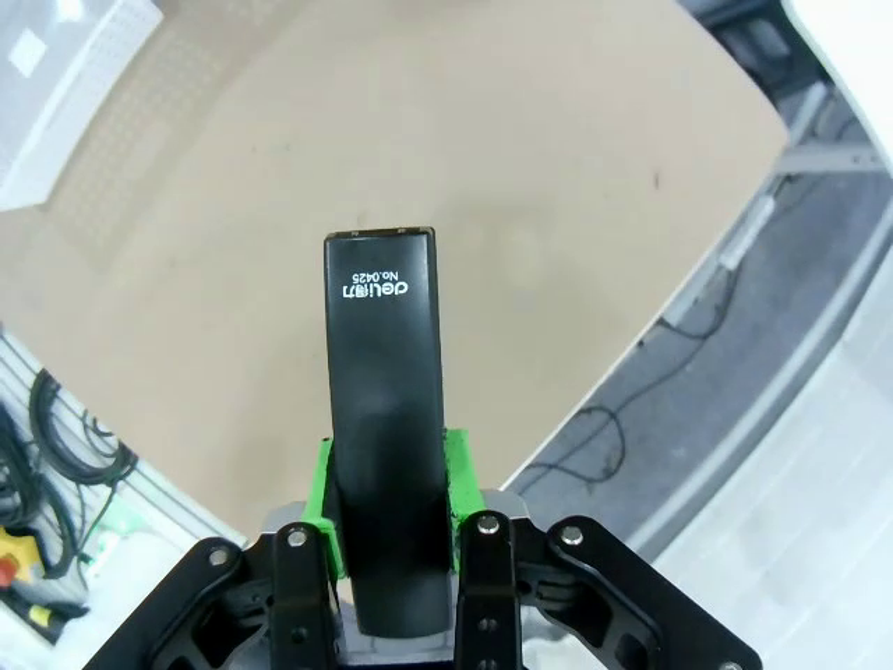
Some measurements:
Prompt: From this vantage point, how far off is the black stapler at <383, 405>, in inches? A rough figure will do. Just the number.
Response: 5

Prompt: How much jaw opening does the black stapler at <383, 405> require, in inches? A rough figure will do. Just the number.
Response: 1

